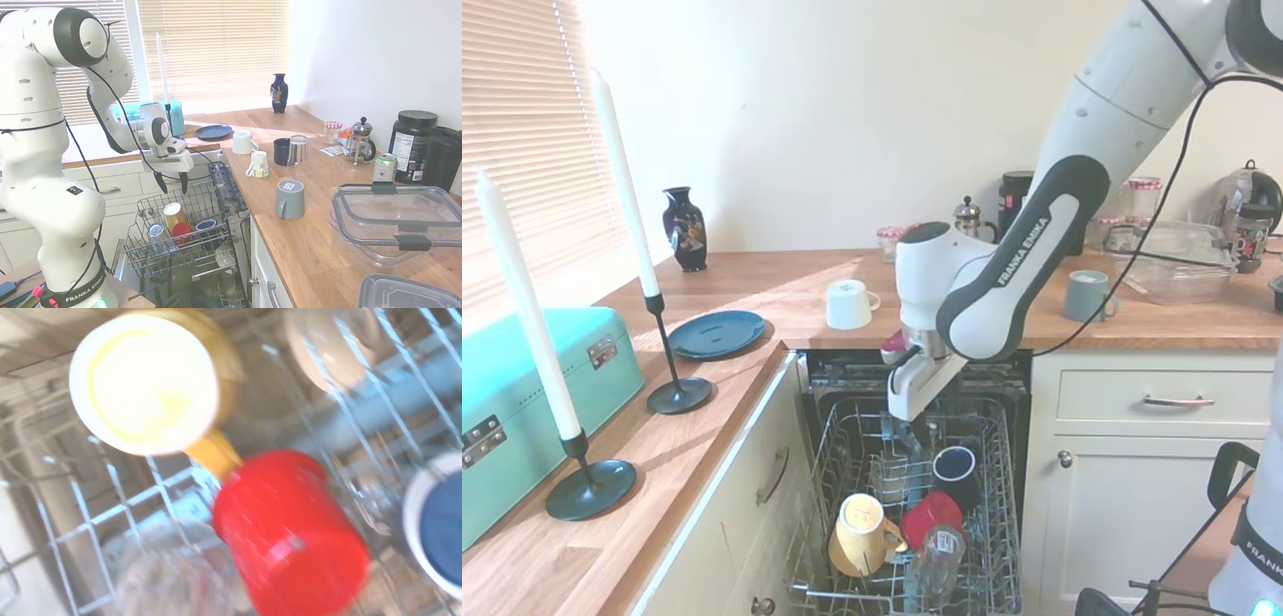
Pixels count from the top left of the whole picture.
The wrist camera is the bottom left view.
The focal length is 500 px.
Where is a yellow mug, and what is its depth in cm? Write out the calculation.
Location: (155, 380)
Endpoints: (73, 357), (235, 400)
Apparent size = √((235 − 73)² + (400 − 357)²) = 168 px
Real size ≈ 10.5 cm
Depth = focal length × real size ÷ apparent size = 500 × 10.5 ÷ 168 = 31.2 cm
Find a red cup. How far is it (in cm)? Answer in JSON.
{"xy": [289, 535], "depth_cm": 30.2}
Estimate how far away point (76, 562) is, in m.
0.470
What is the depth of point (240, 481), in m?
0.342
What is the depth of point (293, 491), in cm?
32.8
